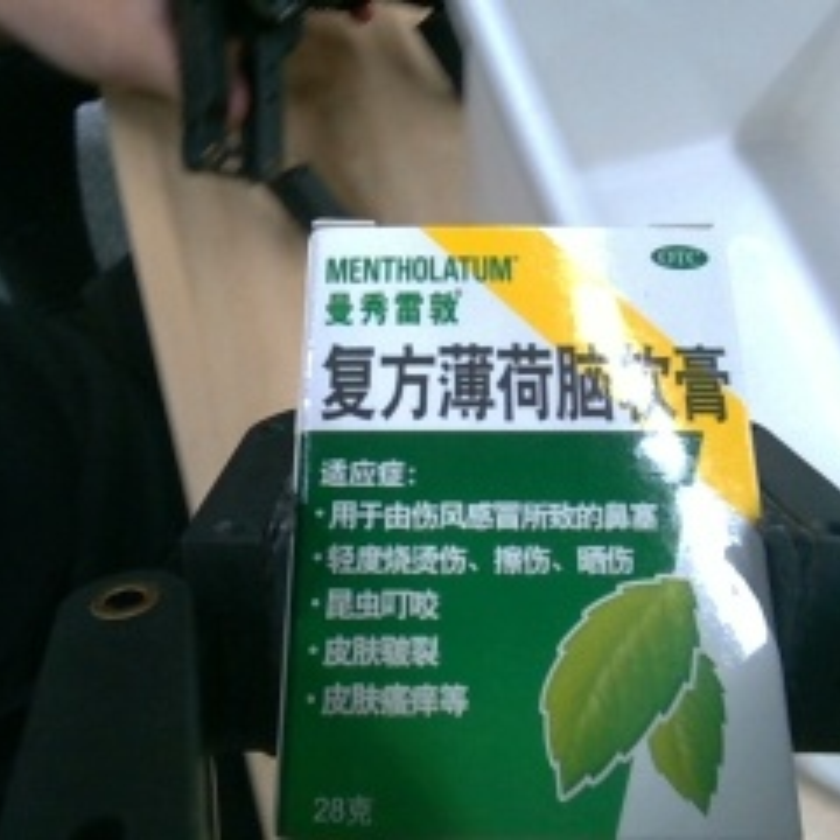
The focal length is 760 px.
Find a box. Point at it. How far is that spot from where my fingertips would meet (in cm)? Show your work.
Where the fingertips would meet: at (492, 463), depth ~ 11.2 cm
Box: at (533, 694), depth ~ 7.5 cm
Ahead = object depth - fingertip depth = 7.5 - 11.2 = -3.7 cm
Right of the fingertips ~ 0.1 cm
Down from the fingertips ~ 2.1 cm
Straight-line distance = sqrt(ahead**2 + right**2 + down**2) = sqrt((-3.7)**2 + 0.1**2 + 2.1**2) = 4.3 cm
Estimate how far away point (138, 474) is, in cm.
31.5
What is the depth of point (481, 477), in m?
0.081
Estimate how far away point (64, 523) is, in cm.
28.9
